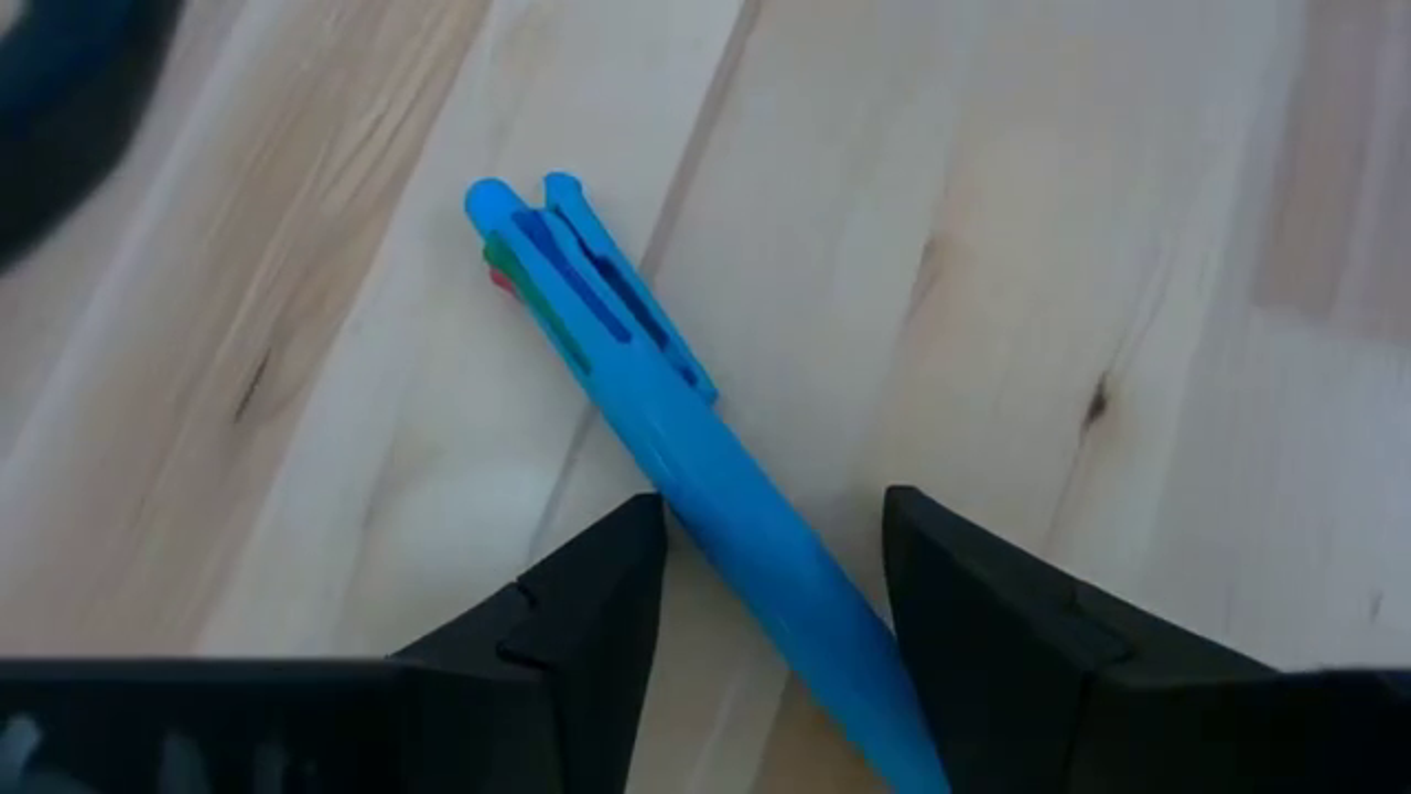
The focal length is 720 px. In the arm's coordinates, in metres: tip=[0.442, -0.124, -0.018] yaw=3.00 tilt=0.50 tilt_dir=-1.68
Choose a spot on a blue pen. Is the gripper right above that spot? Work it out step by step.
Blue pen: at (664, 420)
Spot straight below the gripper: (776, 528)
Error right in the image ≈ -0.016 m
Error up in the image ≈ 0.014 m
Image right, in the arm's axes = (cos(yaw), sin(yaw)) = (cos(3.00), sin(3.00)) = (-0.990, 0.141)
Image up, in the arm's axes = (-sin(yaw), cos(yaw)) = (-0.141, -0.990)
Move = error right · image right + error up · image up = -0.016 · (-0.990, 0.141) + 0.014 · (-0.141, -0.990) = (0.014, -0.016) m
Goal = tip + move = (0.442, -0.124) + (0.014, -0.016) = (0.456, -0.140) m
Length of the move = √(0.014² + (-0.016)²) = 0.021 m
Lined up (within 0.02 m)? 0.021 ≥ 0.02, so no
